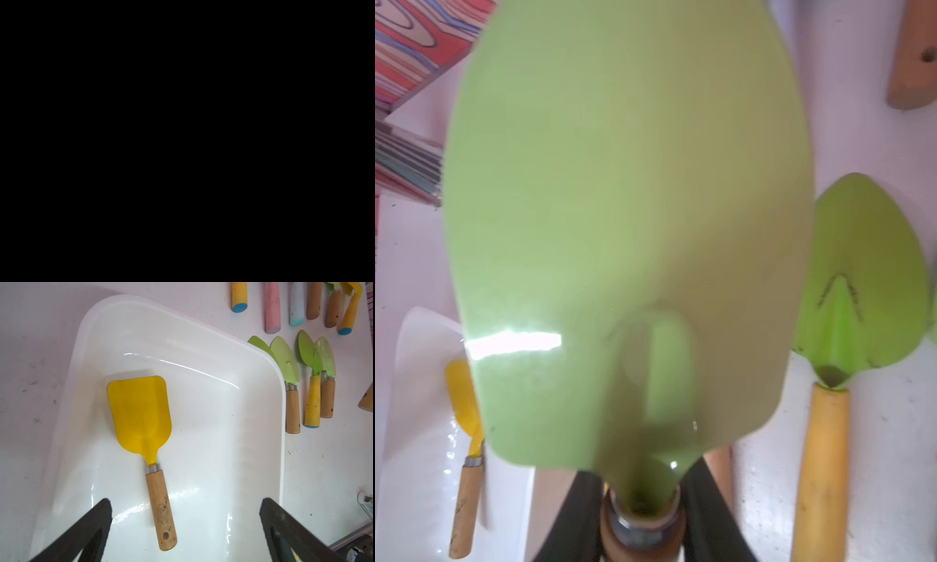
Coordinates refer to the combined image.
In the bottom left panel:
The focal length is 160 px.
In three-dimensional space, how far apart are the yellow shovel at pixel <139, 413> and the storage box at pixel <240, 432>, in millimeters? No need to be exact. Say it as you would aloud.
one hundred sixty-one millimetres

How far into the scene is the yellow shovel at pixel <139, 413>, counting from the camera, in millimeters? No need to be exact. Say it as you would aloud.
one hundred eighty-two millimetres

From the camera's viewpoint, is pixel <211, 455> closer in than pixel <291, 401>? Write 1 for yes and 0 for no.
1

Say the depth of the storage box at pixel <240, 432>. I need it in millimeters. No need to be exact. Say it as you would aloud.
two hundred fifty-five millimetres

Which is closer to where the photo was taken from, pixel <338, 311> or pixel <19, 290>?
pixel <19, 290>

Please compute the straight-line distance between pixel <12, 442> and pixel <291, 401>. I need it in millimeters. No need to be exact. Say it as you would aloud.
four hundred millimetres

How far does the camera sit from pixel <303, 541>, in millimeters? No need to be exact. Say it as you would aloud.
sixty-four millimetres

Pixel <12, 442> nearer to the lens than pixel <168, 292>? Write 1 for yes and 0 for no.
1

